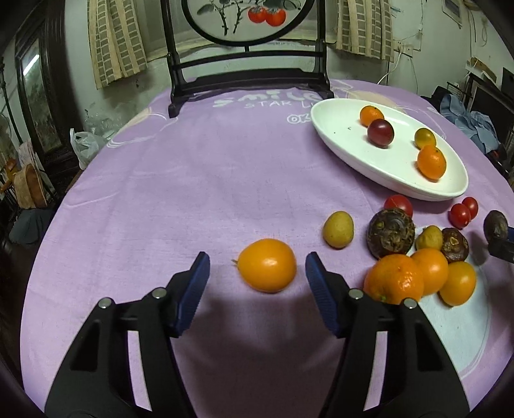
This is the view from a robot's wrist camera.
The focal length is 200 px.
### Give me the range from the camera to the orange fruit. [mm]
Roughly 114 millimetres.

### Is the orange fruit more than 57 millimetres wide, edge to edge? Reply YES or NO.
NO.

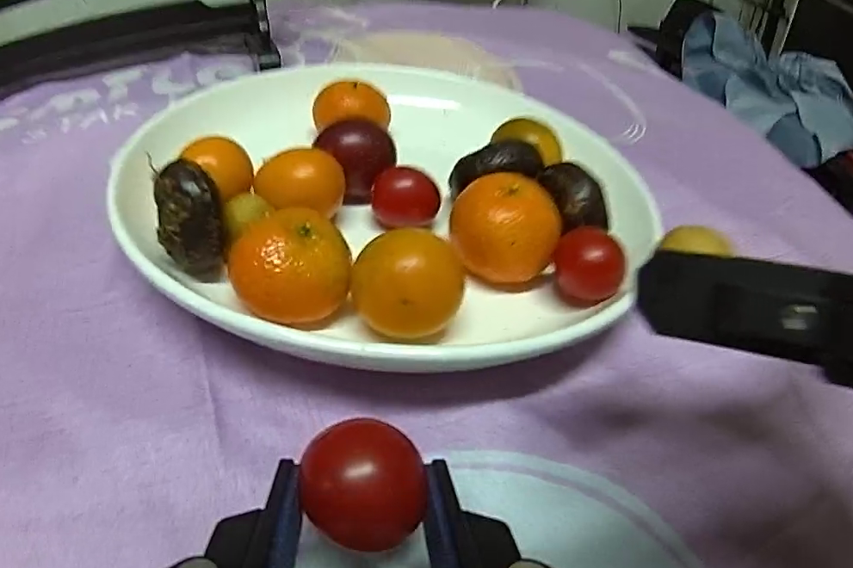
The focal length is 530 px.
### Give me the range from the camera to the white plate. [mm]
Roughly 155 millimetres.

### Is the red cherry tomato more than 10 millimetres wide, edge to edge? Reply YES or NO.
YES.

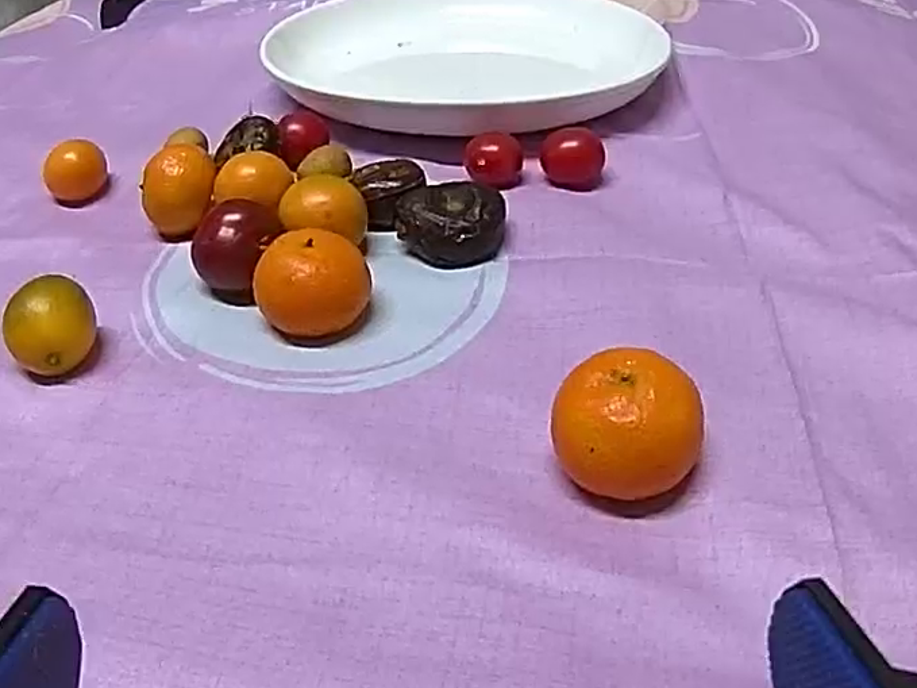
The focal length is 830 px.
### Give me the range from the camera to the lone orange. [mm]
Roughly 225 millimetres.

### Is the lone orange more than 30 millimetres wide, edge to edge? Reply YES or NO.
YES.

